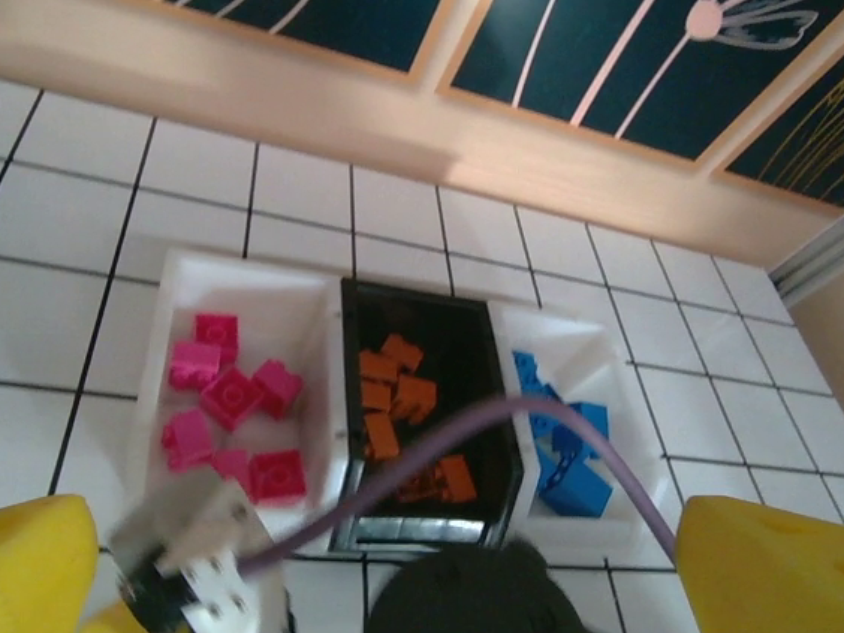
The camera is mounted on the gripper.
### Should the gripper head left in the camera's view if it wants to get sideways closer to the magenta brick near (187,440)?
yes

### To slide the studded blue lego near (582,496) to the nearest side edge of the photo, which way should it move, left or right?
right

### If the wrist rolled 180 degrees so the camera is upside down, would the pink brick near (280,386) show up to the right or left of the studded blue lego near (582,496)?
right

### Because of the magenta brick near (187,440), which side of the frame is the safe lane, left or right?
right

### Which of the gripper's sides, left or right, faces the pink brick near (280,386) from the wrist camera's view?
left

